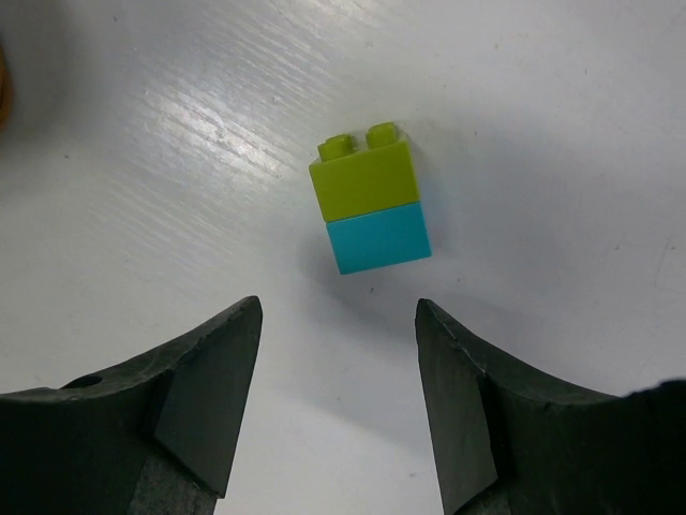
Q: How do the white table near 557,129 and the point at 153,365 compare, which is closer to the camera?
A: the point at 153,365
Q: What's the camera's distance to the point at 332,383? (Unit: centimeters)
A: approximately 20.0 centimeters
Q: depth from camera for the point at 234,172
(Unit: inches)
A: approximately 6.5 inches
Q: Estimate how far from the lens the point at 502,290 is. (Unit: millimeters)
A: approximately 173 millimeters
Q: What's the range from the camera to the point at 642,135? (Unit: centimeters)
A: approximately 14.6 centimeters
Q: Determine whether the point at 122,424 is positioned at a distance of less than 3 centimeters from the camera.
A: no
